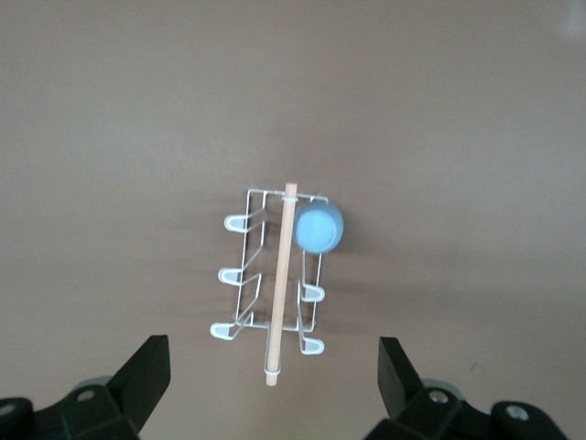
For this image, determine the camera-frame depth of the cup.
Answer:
~44 cm
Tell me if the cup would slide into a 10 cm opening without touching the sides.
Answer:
yes
